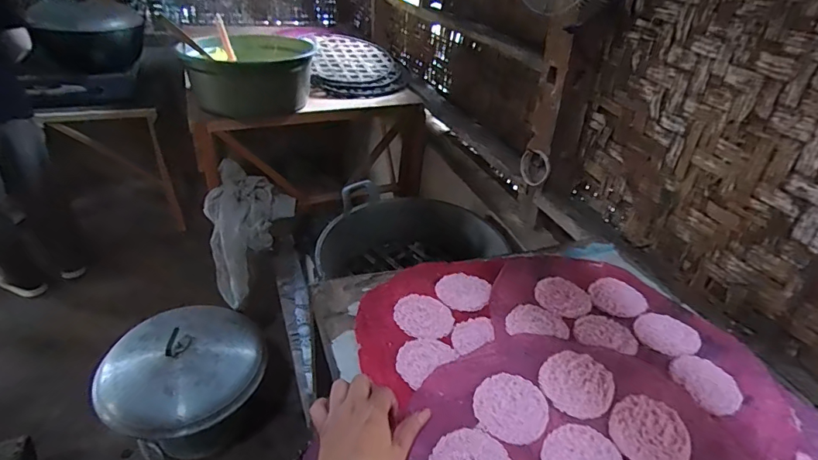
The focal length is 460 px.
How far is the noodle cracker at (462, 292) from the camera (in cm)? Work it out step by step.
Edges: (435, 291), (491, 291)
Physical size ~ 8.1 cm
Apparent size = 491 - 435 = 56 px
Distance from the camera = focal length * physical size / apparent size = 460 * 8.1 / 56 = 66.5 cm
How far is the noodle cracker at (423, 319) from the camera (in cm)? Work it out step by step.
Edges: (393, 317), (454, 318)
Physical size ~ 8.2 cm
Apparent size = sqrt((454 - 393)**2 + (318 - 317)**2) = 61 px
Distance from the camera = focal length * physical size / apparent size = 460 * 8.2 / 61 = 61.8 cm
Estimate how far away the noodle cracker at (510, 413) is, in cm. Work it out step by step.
Edges: (473, 408), (548, 408)
Physical size ~ 8.2 cm
Apparent size = 548 - 473 = 75 px
Distance from the camera = focal length * physical size / apparent size = 460 * 8.2 / 75 = 50.3 cm
